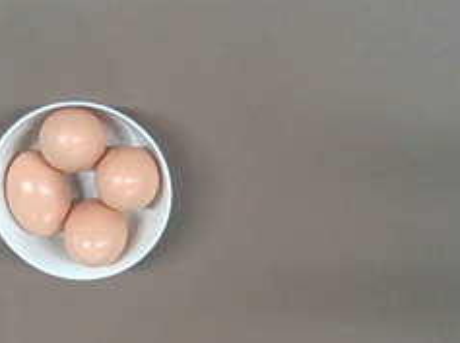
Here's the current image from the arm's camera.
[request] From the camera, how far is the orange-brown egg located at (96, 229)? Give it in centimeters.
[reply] Roughly 48.3cm
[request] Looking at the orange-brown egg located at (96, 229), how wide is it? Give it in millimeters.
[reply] Roughly 40mm
